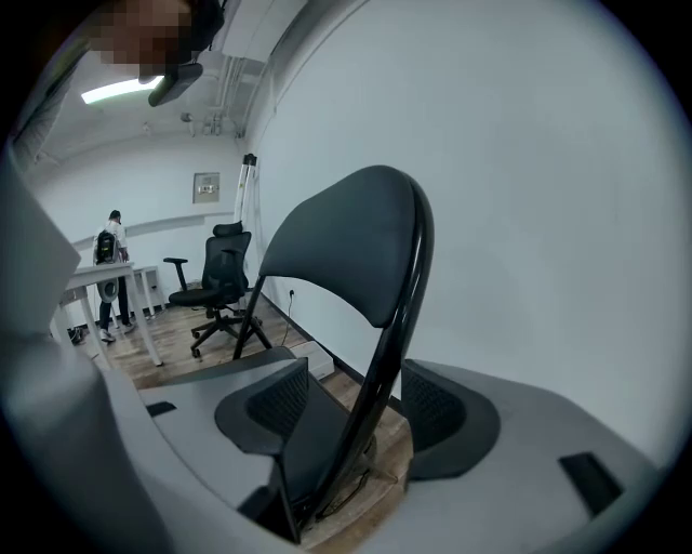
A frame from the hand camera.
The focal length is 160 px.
* **camera distance difference the spot at (207, 197) vs the spot at (300, 212):** 181cm
* **distance between the spot at (207, 197) and the spot at (300, 212):** 318cm
* **the black frame tube at (395, 335) depth from viewpoint:** 11cm
* **estimated depth of the spot at (385, 213):** 13cm
* **the spot at (337, 171) distance from viewpoint:** 64cm
* **farther of the spot at (411, 263) and the spot at (478, 308):** the spot at (478, 308)
